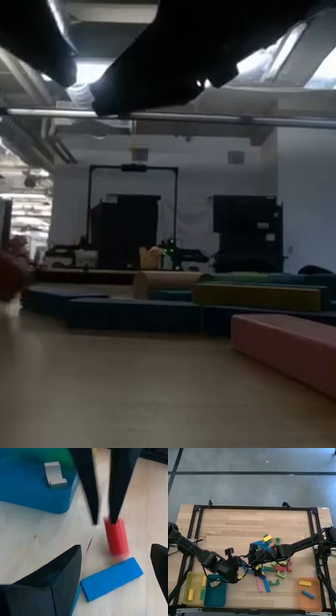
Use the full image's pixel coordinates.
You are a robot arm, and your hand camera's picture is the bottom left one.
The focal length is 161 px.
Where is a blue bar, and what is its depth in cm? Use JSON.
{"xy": [112, 579], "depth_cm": 22.8}
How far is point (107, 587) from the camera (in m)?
0.220
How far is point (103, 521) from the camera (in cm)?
29.4
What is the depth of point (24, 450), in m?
0.328
